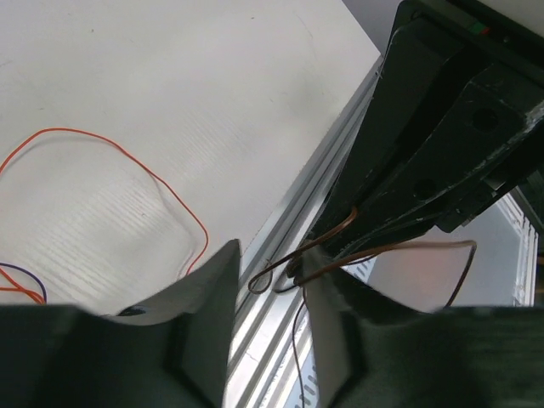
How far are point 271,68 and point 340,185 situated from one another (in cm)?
34.9

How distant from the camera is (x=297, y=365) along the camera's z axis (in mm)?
362

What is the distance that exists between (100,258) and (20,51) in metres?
0.191

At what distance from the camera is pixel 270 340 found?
353 mm

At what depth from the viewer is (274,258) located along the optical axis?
14.88 inches

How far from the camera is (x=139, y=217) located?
0.309m

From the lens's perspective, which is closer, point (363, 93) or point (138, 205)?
point (138, 205)

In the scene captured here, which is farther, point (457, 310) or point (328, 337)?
point (328, 337)

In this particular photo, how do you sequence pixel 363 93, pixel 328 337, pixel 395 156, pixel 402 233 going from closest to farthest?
pixel 328 337 → pixel 395 156 → pixel 402 233 → pixel 363 93

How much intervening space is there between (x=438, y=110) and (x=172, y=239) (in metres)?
0.261

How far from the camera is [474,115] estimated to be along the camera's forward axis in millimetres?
98

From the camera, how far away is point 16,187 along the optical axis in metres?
0.265

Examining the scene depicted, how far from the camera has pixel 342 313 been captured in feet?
0.233

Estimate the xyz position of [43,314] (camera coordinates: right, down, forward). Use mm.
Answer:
(-22, 11, 35)

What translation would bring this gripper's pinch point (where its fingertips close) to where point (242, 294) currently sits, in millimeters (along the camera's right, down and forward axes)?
(-17, 69, 201)

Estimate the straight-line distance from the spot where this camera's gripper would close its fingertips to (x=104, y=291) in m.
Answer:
0.189

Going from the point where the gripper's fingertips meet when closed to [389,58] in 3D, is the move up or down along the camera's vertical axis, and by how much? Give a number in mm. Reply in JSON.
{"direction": "up", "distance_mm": 71}

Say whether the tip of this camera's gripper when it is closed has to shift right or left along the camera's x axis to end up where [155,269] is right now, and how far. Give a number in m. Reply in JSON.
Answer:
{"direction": "left", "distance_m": 0.094}

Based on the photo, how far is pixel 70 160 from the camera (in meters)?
0.289

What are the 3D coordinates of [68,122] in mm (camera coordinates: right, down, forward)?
(-168, -79, 295)

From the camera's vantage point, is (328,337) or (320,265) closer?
(328,337)

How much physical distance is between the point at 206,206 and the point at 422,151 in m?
0.259

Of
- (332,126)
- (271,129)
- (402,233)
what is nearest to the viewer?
(402,233)

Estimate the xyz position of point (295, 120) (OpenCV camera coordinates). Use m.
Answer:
(0.047, -0.124, 0.447)

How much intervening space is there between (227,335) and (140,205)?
23.7 centimetres

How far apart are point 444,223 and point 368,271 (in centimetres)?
31.6

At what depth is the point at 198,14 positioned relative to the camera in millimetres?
400
